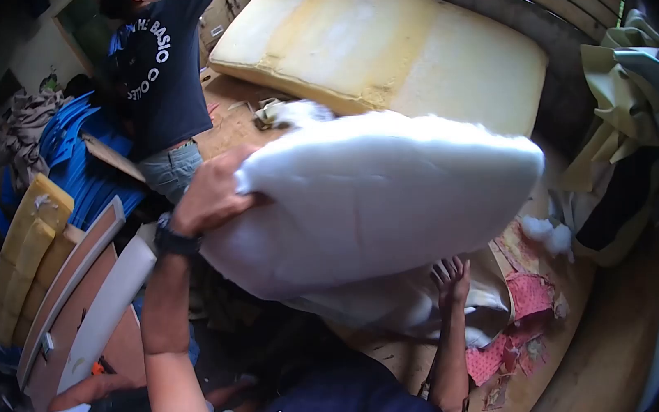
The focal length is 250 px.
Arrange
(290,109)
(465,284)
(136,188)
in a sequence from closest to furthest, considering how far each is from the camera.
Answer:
(290,109) < (465,284) < (136,188)

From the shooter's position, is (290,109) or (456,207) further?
(290,109)

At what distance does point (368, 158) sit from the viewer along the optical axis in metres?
0.28

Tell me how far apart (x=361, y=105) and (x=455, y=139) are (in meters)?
0.59

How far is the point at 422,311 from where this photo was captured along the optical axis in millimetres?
588

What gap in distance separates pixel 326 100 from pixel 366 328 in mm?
754

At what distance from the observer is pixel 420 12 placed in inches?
28.56

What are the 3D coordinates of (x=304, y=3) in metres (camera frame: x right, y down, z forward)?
(-0.110, -1.075, 1.010)

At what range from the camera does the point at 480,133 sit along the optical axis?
0.27 metres

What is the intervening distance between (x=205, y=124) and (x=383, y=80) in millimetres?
695

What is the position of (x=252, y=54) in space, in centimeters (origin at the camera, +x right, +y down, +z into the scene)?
(-36.7, -75.4, 103.8)

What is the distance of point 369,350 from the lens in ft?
2.00

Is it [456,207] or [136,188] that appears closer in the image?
[456,207]

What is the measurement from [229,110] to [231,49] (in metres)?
0.38

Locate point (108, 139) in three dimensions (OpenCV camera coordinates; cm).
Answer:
(-222.1, -69.8, 175.8)

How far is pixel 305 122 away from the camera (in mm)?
335

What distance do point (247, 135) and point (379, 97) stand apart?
1.906 ft

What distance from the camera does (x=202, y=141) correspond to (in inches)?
42.96

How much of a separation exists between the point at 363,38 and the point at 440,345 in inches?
41.43

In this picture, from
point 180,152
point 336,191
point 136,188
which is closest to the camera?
point 336,191

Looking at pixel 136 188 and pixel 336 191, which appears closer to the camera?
pixel 336 191

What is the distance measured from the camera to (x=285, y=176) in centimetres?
30.6

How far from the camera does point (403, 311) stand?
0.60 metres
